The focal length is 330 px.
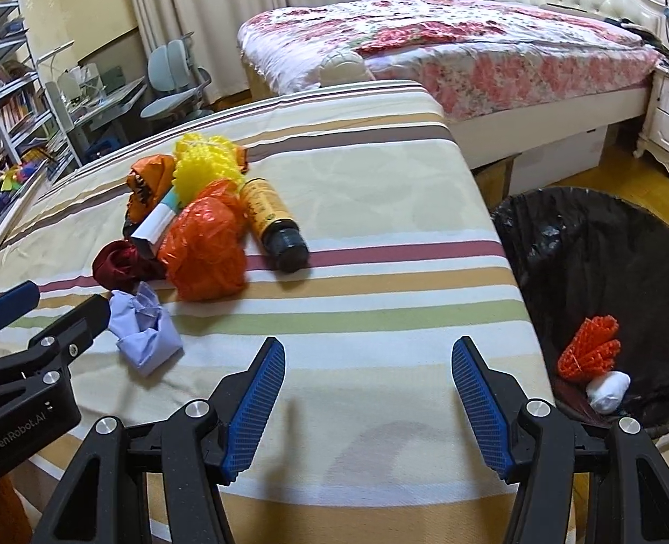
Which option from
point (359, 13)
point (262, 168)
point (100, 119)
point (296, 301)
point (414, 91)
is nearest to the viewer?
point (296, 301)

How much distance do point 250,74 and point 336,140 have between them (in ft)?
6.64

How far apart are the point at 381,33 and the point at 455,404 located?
79.0 cm

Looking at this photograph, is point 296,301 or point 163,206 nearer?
point 296,301

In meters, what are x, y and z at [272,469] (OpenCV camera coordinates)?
(-0.026, 0.077, 0.112)

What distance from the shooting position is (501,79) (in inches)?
26.47

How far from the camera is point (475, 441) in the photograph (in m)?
0.10

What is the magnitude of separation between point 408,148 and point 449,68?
0.55 metres

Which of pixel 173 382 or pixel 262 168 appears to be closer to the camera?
pixel 173 382

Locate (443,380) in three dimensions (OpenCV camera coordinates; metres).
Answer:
(0.043, 0.044, 0.125)

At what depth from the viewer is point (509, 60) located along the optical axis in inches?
25.04

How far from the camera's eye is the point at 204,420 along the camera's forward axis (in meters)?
0.07

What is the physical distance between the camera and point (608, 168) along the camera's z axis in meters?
1.11

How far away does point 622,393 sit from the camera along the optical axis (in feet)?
0.74

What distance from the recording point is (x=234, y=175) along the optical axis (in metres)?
0.21

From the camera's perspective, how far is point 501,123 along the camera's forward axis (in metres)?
0.78

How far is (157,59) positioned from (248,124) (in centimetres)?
237.8

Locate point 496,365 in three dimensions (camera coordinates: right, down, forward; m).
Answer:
(0.067, 0.040, 0.124)

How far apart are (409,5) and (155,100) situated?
6.670 feet

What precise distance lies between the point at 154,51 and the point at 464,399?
9.166ft

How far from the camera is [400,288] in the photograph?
159 mm

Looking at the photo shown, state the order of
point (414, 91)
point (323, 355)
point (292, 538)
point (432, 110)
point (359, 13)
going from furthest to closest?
point (359, 13), point (414, 91), point (432, 110), point (323, 355), point (292, 538)

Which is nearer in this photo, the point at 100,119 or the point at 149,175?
the point at 149,175
